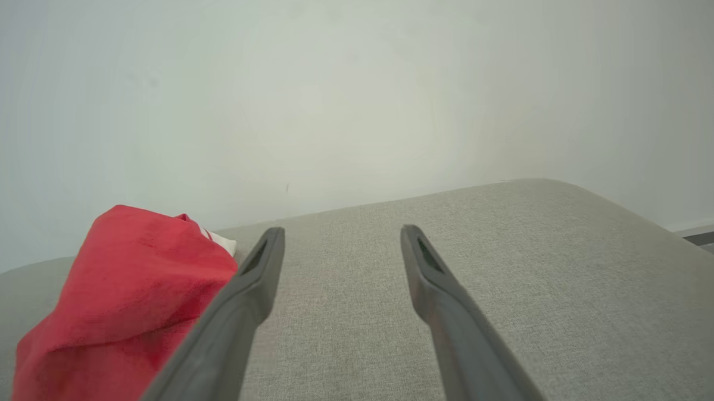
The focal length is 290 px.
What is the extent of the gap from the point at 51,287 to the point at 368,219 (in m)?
0.447

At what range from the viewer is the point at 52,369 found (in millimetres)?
152

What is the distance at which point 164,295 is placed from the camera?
0.200 metres

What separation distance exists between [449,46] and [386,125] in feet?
0.563

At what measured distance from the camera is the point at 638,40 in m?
0.533

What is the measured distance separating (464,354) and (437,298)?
1.7 centimetres

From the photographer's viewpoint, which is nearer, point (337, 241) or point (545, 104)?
point (337, 241)

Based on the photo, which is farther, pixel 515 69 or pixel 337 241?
pixel 515 69

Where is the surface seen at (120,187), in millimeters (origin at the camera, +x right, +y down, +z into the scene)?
(-505, -30, 609)

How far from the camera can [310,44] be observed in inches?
20.94

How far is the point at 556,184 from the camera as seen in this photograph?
460 mm

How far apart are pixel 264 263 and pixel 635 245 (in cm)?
36.2

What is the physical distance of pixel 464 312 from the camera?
0.071 m

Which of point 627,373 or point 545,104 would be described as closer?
point 627,373

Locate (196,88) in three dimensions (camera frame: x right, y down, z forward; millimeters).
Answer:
(-296, -208, 550)

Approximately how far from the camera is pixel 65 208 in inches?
24.50

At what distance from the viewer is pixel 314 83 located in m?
0.554

